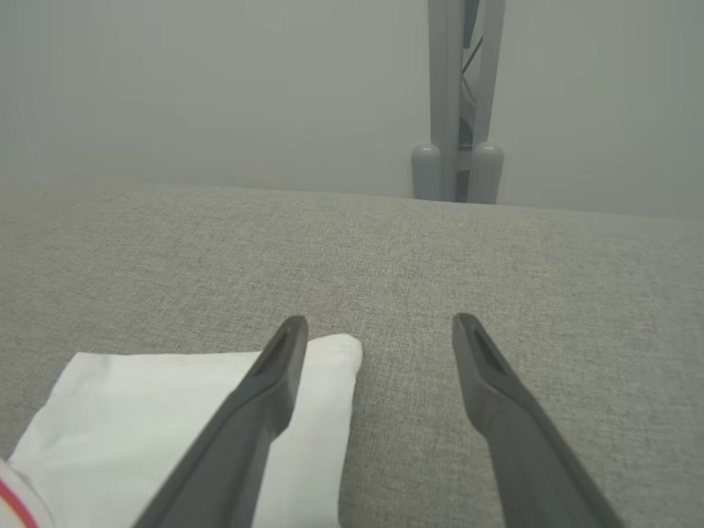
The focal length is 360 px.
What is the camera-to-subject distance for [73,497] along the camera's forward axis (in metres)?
0.130

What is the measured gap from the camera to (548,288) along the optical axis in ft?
0.548

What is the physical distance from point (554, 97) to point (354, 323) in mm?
365

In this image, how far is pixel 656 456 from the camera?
110 mm

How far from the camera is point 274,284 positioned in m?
0.195

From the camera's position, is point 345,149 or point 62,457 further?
point 345,149

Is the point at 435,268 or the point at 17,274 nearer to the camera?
the point at 435,268

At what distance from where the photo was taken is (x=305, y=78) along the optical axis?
448 mm

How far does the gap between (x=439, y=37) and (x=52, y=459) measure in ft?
1.442

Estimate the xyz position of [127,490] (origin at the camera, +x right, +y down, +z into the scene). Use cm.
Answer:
(-8.2, 8.3, 12.8)

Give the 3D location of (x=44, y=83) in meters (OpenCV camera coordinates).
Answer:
(-0.452, -0.266, 0.563)

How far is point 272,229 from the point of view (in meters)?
0.234

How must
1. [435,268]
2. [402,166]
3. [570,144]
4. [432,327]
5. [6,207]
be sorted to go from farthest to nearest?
[402,166]
[570,144]
[6,207]
[435,268]
[432,327]

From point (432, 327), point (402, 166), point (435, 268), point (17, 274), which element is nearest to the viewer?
point (432, 327)

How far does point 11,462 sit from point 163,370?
70 millimetres

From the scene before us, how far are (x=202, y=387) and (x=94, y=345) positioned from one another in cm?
7.6

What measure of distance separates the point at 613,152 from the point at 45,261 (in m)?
0.538

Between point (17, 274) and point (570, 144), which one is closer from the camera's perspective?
point (17, 274)

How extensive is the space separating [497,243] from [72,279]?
0.830 feet

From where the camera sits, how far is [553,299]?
0.531ft

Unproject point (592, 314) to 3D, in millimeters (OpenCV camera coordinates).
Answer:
(108, 22, 153)

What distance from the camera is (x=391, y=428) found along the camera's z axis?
13.1cm

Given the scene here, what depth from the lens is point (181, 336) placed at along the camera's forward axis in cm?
17.9
